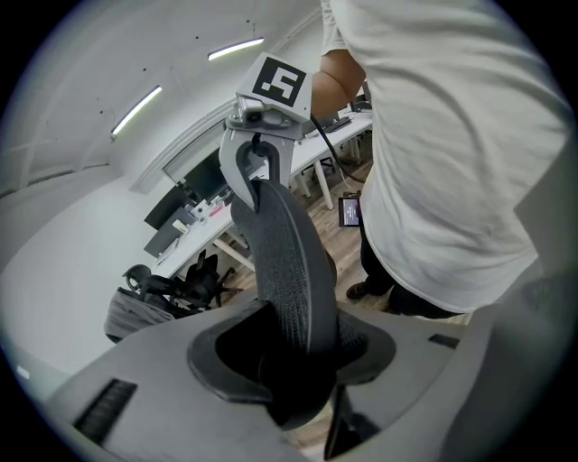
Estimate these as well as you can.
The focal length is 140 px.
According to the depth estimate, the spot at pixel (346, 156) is 2.4 meters from the camera.
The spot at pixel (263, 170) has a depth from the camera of 1.5 meters.
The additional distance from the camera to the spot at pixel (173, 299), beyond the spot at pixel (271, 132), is 0.9 meters.
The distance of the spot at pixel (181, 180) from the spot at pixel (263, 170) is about 4.2 meters.
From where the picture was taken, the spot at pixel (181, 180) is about 3.7 meters away.
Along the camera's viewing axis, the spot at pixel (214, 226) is 1.2 meters out.
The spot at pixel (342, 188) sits 2.1 meters from the camera.
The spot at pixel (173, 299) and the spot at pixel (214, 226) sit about 0.9 meters from each other.
